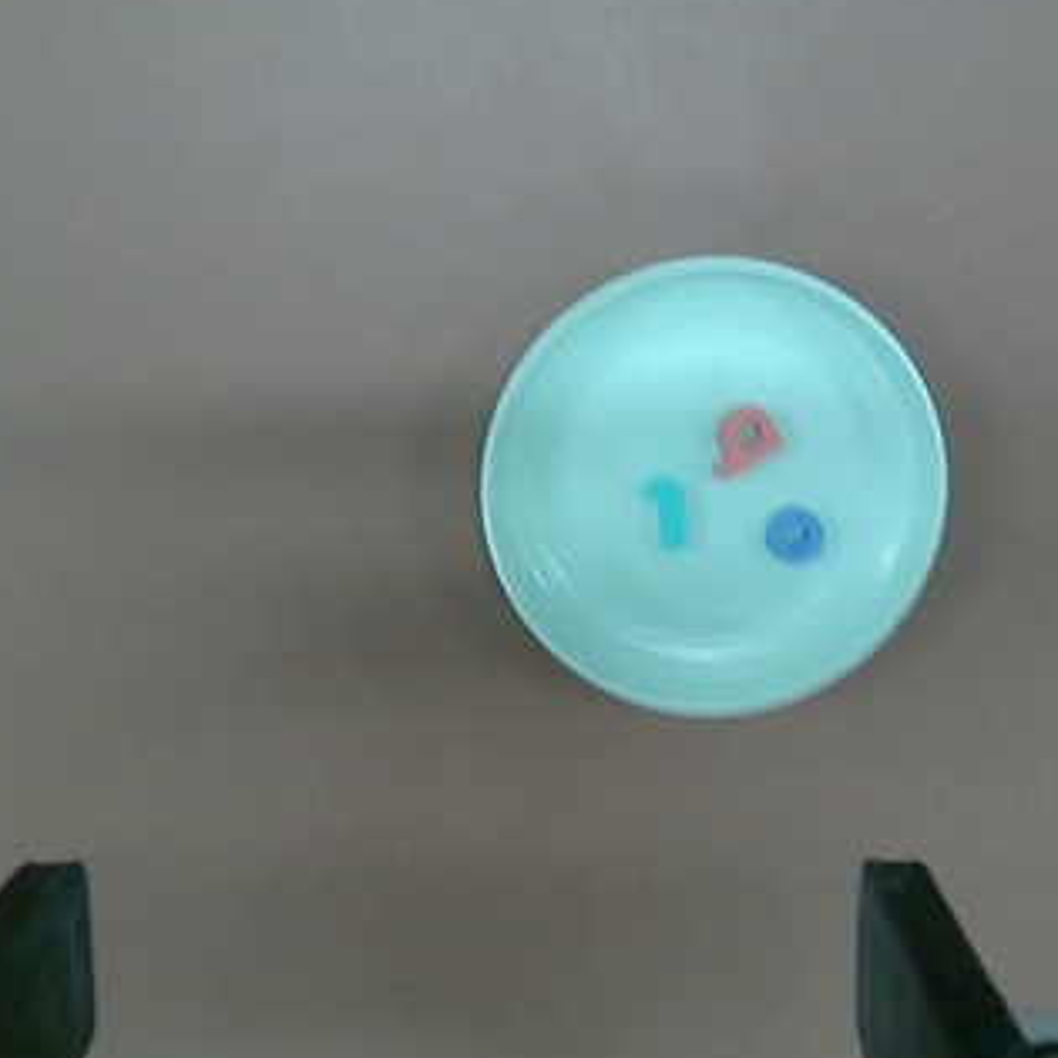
Let's figure out how wide the green plate is. (Unit: inches) Format: JSON
Answer:
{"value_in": 7.7}
